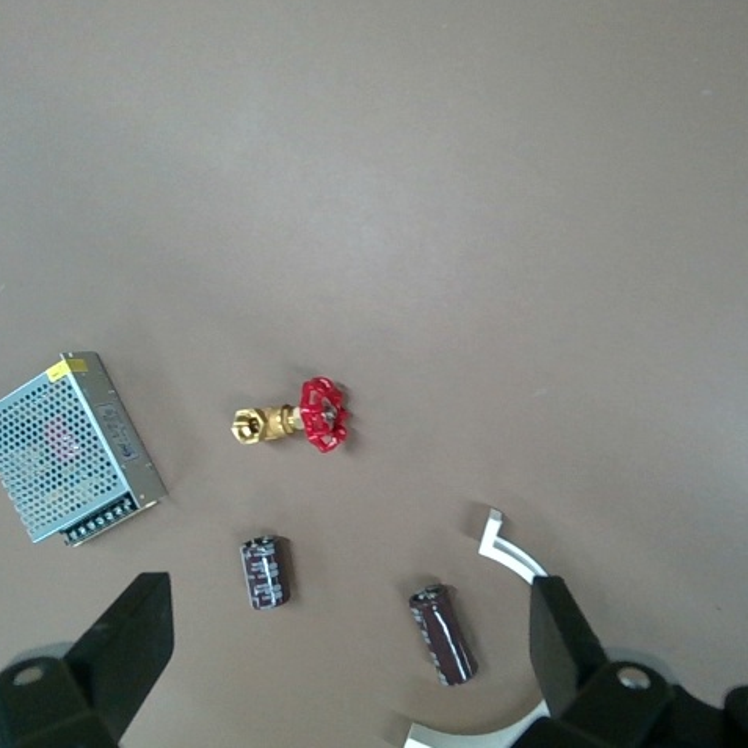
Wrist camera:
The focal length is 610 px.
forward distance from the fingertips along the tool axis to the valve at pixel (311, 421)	237 mm.
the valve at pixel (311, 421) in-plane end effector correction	Left: 41 mm, up: 13 mm.
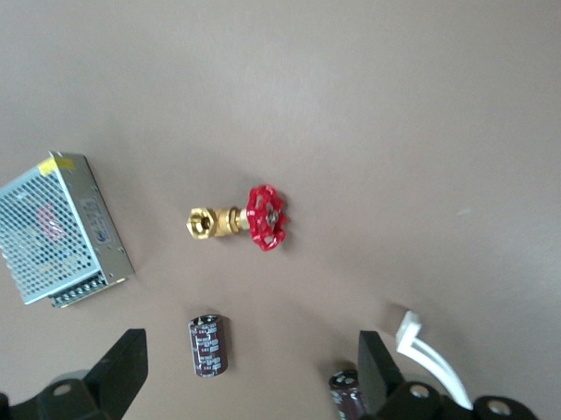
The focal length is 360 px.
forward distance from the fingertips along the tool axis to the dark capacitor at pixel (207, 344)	139 mm.
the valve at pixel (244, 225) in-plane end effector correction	Left: 14 mm, up: 43 mm.
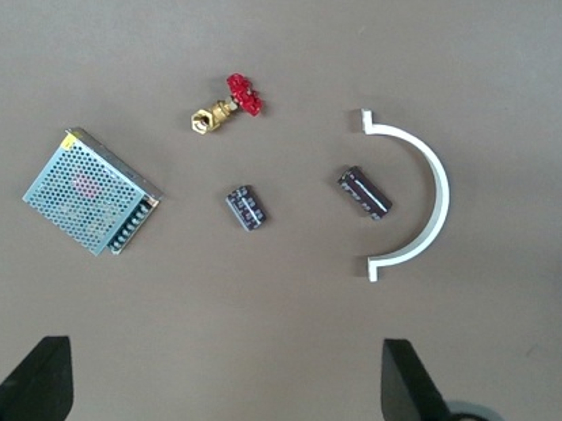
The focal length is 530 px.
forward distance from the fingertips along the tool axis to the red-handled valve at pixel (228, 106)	425 mm.
